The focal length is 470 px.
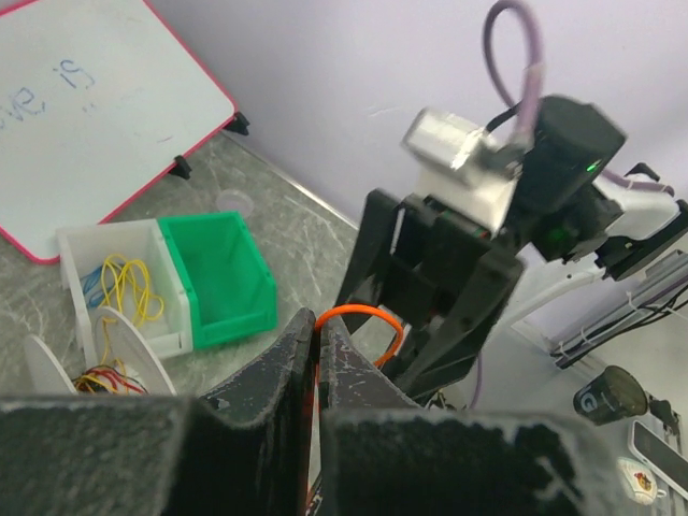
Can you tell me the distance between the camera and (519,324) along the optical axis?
0.898m

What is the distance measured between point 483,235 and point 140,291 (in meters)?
0.507

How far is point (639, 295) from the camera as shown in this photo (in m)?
0.768

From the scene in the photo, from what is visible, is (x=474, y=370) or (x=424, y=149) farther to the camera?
(x=474, y=370)

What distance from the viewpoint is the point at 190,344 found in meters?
0.578

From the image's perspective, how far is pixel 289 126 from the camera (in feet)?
3.023

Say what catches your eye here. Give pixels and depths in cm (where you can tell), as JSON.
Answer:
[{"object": "white bin", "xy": [116, 282], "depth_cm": 61.3}, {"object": "cable", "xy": [364, 309]}, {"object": "green bin", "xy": [219, 274], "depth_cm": 70.6}]

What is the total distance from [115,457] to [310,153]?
3.052 feet

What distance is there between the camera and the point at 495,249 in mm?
263

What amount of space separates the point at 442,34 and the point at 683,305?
56.9 cm

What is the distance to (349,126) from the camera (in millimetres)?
861

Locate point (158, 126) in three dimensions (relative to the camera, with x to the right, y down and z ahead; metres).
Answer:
(-0.294, -0.209, 0.732)

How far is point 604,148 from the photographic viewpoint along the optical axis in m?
0.290

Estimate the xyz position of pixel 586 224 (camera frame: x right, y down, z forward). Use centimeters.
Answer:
(18.9, -2.6, 36.2)

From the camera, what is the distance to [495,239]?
0.281m

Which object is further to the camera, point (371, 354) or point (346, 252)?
point (346, 252)

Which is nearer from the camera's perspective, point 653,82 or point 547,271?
point 547,271

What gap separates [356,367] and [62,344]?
0.574 m
